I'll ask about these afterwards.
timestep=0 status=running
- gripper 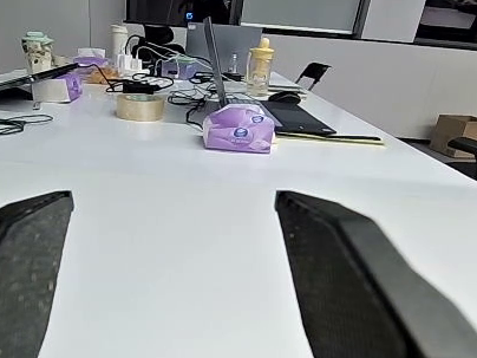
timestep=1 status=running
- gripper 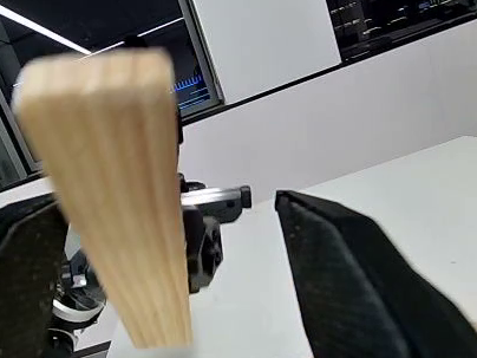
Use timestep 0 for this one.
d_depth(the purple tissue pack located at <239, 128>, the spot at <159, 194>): 186 millimeters.
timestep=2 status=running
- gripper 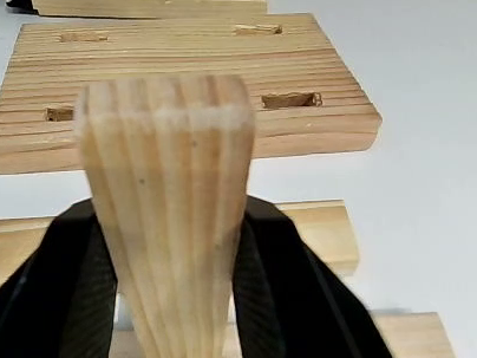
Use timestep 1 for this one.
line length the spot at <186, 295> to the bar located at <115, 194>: 57 millimeters.
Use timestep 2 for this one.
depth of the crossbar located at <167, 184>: 67 millimeters.
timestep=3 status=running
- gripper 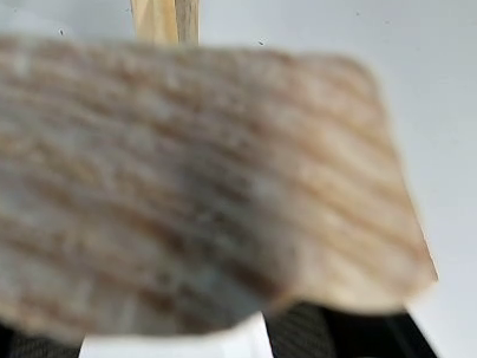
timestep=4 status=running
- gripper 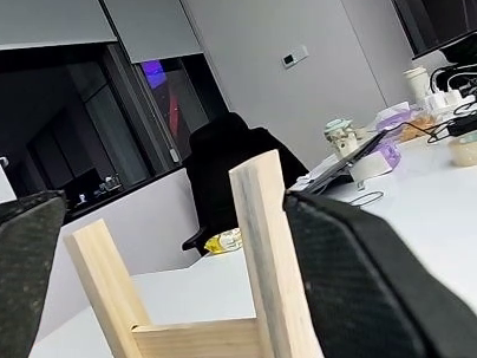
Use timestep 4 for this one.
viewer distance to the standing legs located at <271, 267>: 205 millimeters.
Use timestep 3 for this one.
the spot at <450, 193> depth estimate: 342 millimeters.
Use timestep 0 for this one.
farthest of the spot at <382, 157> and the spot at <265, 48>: The spot at <265, 48>.
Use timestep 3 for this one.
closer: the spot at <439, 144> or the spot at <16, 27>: The spot at <16, 27>.
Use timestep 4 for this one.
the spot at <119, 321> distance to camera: 269 millimeters.
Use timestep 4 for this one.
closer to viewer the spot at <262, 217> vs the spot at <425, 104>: The spot at <262, 217>.
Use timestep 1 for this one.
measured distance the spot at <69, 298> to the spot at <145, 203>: 310 millimeters.
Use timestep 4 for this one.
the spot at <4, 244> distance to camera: 66 millimeters.
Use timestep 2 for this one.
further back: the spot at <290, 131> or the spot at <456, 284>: The spot at <290, 131>.
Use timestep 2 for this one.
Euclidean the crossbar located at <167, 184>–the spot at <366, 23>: 344 millimeters.
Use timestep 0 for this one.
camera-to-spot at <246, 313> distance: 277 millimeters.
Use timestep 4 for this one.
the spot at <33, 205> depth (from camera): 79 millimeters.
